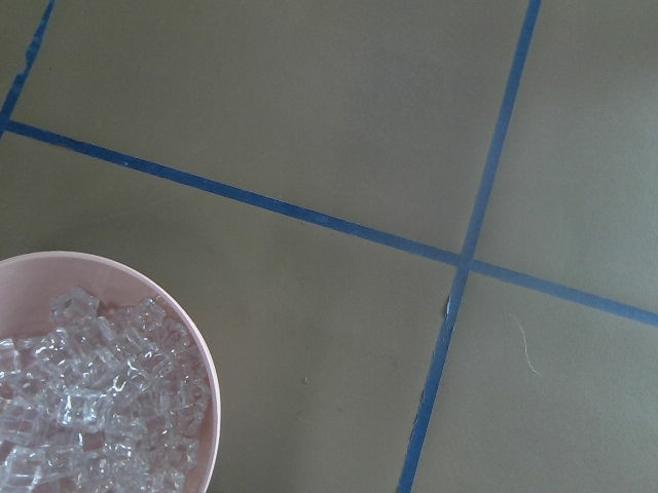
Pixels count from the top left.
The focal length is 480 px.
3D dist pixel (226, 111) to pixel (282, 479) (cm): 29.8
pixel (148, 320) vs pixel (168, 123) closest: pixel (148, 320)
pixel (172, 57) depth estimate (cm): 40.8
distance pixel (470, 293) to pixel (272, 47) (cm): 26.6
